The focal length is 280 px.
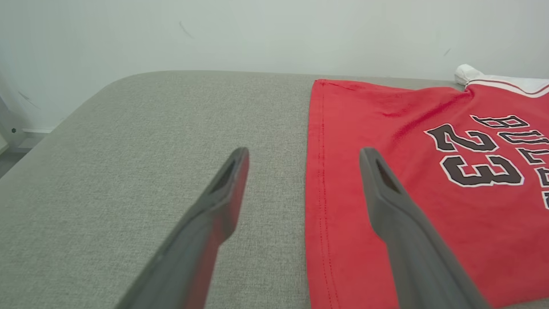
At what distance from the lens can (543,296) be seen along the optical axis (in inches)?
7.05

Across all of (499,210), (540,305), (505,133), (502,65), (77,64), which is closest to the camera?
(540,305)

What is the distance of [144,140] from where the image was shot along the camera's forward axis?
0.315m

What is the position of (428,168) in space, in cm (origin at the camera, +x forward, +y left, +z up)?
(25.6, -14.6, -1.4)

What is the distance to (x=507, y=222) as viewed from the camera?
0.698 ft

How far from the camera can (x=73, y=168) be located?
0.959 feet

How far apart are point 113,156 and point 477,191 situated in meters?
0.353

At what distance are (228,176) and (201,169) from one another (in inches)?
7.32

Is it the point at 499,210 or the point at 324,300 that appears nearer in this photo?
the point at 324,300

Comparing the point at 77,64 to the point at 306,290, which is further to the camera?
the point at 77,64

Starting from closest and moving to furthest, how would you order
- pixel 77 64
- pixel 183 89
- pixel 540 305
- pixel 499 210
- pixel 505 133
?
pixel 540 305, pixel 499 210, pixel 505 133, pixel 183 89, pixel 77 64

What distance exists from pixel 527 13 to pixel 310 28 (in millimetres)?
449

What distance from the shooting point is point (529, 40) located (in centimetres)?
51.8

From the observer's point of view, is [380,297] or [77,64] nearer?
[380,297]

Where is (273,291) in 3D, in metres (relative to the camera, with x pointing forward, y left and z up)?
(0.195, 0.000, -0.091)

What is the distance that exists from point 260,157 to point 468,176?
20.0 centimetres

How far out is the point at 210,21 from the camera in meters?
0.559

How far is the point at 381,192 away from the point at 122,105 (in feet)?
1.276

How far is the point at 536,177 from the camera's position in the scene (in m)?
0.244

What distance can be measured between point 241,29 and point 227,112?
0.300 metres

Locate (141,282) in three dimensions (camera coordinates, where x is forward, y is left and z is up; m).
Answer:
(0.063, 0.028, -0.027)

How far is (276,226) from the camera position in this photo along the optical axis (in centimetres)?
22.6

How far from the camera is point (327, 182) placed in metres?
0.248
